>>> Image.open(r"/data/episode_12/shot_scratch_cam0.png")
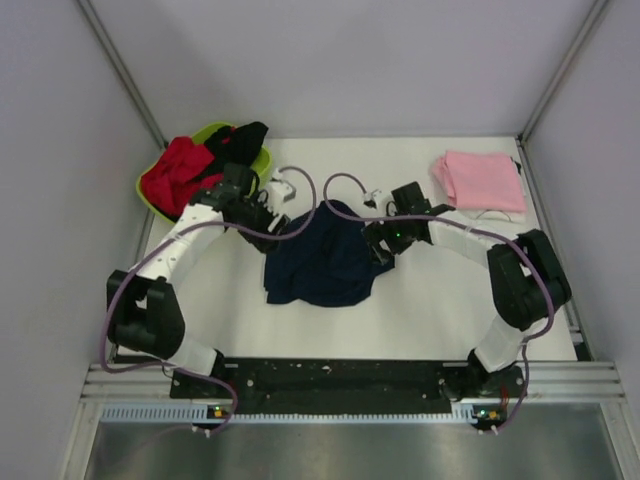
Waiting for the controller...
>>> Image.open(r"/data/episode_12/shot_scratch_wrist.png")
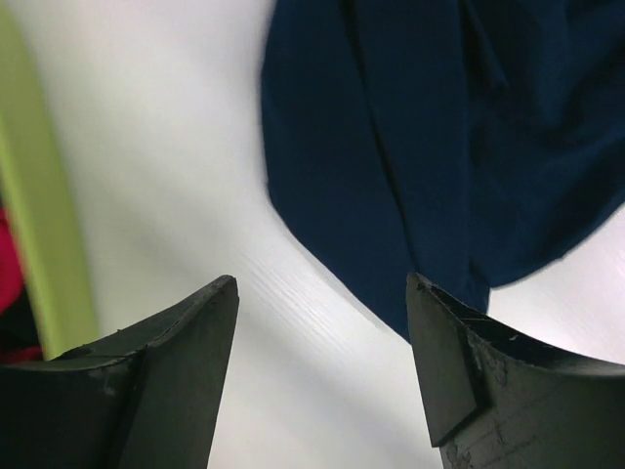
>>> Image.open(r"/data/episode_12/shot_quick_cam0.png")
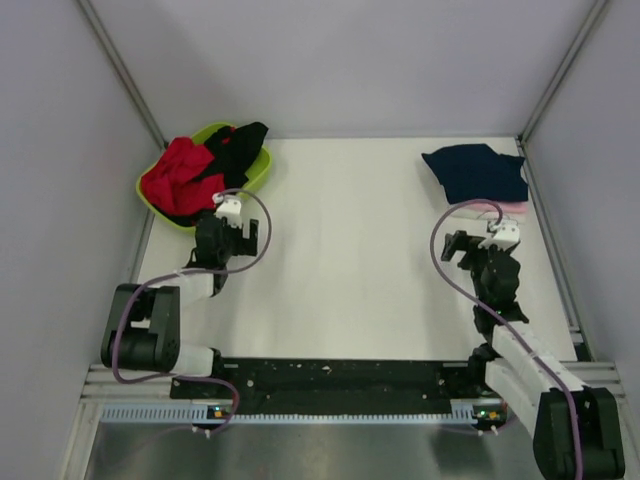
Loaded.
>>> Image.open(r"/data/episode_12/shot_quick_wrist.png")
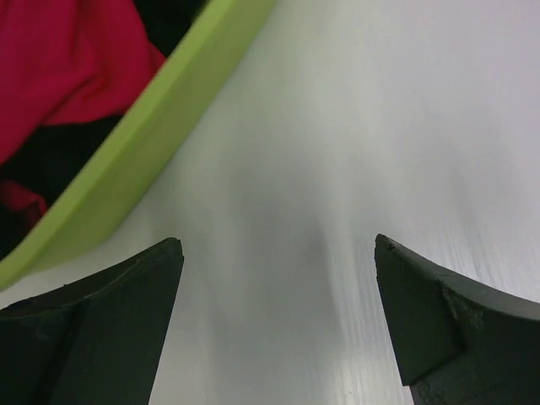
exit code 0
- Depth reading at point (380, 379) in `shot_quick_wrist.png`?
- roughly 17.7cm
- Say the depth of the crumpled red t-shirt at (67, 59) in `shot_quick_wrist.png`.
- roughly 17.0cm
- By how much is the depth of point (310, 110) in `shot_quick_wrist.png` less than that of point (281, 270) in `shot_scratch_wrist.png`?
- 8.6cm
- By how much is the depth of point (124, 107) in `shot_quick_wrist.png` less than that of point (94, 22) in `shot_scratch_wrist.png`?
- 7.5cm
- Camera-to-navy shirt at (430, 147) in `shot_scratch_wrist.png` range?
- roughly 26.2cm
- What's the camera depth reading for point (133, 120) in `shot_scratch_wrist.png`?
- roughly 27.3cm
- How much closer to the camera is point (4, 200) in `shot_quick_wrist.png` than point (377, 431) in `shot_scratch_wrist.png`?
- 14.9cm
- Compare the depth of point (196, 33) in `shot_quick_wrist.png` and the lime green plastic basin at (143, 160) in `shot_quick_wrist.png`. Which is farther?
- the lime green plastic basin at (143, 160) in `shot_quick_wrist.png`
